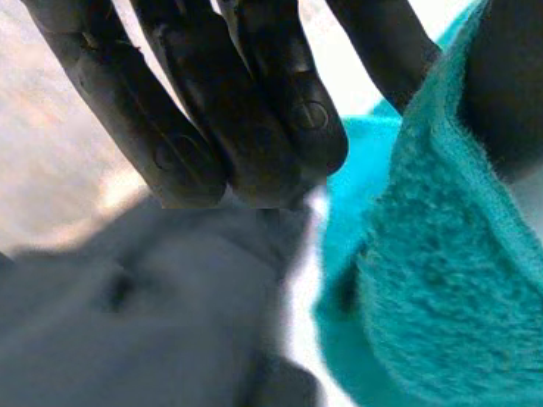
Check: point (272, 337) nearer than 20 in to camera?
yes
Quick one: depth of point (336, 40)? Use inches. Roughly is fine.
26 in
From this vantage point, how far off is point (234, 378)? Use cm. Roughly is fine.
29 cm
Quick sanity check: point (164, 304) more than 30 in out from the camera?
no
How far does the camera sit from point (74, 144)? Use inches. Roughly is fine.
26 in
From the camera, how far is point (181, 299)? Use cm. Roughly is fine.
31 cm
